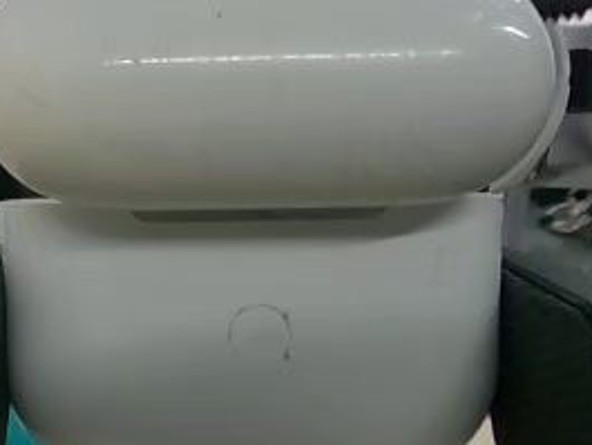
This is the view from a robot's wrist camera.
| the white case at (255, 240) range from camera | 3.4 in |
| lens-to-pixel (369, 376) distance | 3.4 in |
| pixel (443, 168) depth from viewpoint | 3.2 in |
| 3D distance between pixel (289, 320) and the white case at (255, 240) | 0.3 in |
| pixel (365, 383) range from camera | 3.4 in |
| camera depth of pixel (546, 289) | 3.5 in |
